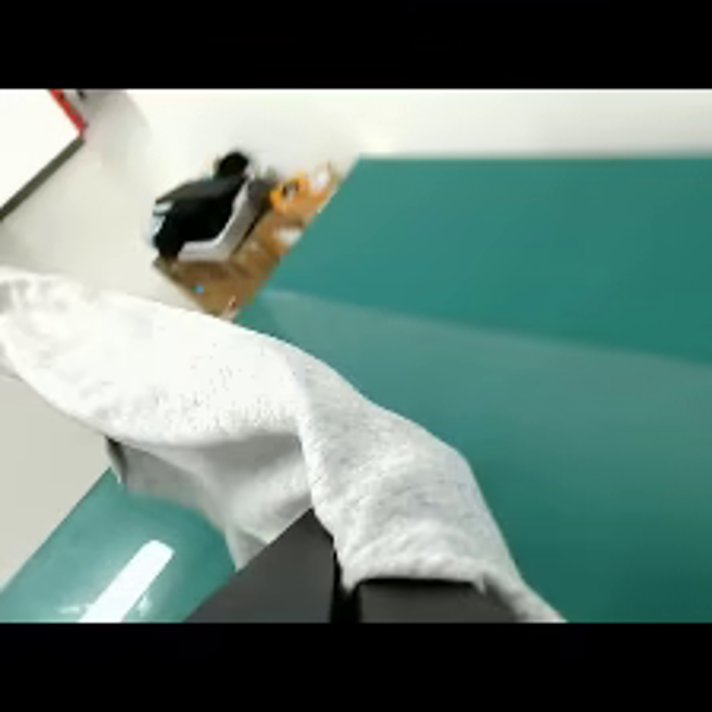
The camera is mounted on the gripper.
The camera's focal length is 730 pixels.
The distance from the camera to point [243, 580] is 12 cm.
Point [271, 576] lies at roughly 12 cm from the camera.
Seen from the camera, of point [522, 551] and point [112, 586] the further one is point [112, 586].
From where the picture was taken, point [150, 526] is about 89 cm away.
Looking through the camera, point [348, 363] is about 83 cm away.
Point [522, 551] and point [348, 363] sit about 31 cm from each other.
